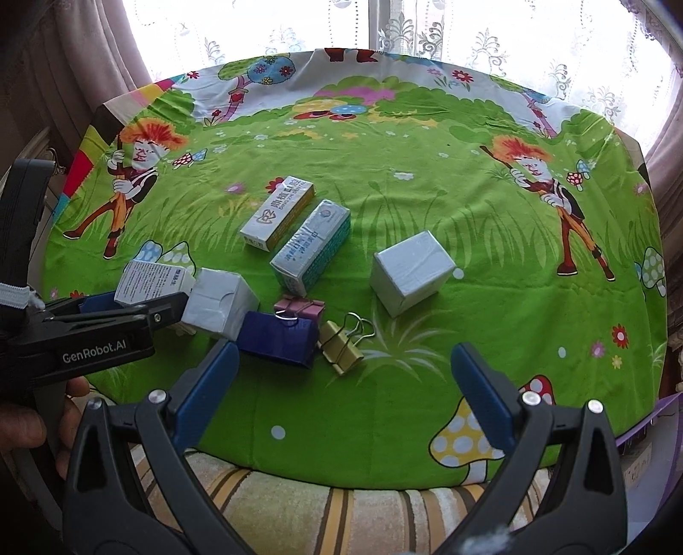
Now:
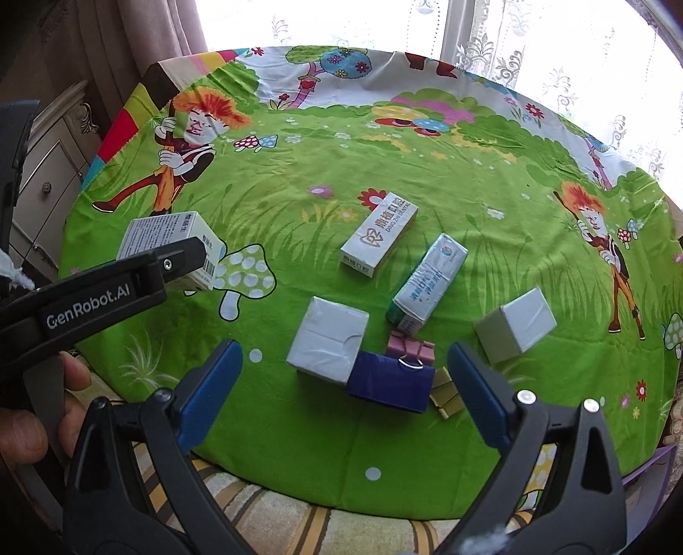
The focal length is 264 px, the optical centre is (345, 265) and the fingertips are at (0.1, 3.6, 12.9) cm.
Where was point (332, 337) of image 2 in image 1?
[212, 297]
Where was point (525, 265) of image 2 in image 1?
[436, 218]
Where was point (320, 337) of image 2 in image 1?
[204, 298]
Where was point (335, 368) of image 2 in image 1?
[213, 321]
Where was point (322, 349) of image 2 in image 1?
[205, 307]
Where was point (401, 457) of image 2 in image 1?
[303, 415]
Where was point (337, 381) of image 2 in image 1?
[215, 332]
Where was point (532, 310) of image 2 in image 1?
[417, 254]
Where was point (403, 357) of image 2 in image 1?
[280, 312]
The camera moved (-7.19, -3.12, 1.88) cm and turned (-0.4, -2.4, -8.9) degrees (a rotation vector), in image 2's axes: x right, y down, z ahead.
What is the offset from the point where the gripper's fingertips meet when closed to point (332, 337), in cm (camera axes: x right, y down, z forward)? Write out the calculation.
Match in image 1: (212, 297)
Lens distortion: too large to triangulate
Depth by eye ~ 13.3 cm
Right of the camera ~ -0.7 cm
Down from the camera ~ 3.8 cm
Offset = (right, down, depth) - fingertips = (-0.7, 3.8, 13.3) - (0.1, 3.6, 12.9) = (-0.8, 0.2, 0.4) cm
Between the fingers? yes
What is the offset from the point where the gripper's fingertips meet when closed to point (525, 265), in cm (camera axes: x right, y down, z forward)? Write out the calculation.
Match in image 1: (436, 218)
Lens distortion: too large to triangulate
Depth by eye ~ 20.9 cm
Right of the camera ~ 17.2 cm
Down from the camera ~ 0.0 cm
Offset = (right, down, depth) - fingertips = (17.2, 0.0, 20.9) - (0.1, 3.6, 12.9) = (17.1, -3.6, 8.0) cm
Between the fingers? no
